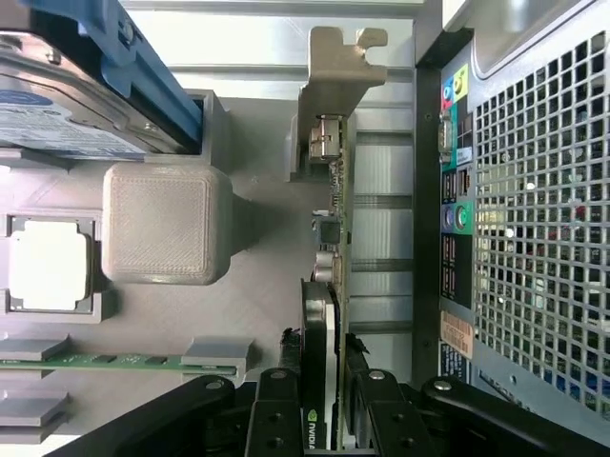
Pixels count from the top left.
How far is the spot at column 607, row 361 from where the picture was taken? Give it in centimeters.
The depth is 10.5 cm.

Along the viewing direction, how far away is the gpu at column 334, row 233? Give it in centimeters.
I'd say 15.0 cm.

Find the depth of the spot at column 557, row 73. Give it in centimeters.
Looks like 12.6 cm.

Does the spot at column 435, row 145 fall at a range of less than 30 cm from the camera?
Yep.

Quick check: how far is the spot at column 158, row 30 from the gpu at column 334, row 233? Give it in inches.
Straight line: 7.2 in.

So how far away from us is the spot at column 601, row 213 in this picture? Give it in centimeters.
It's 10.7 cm away.

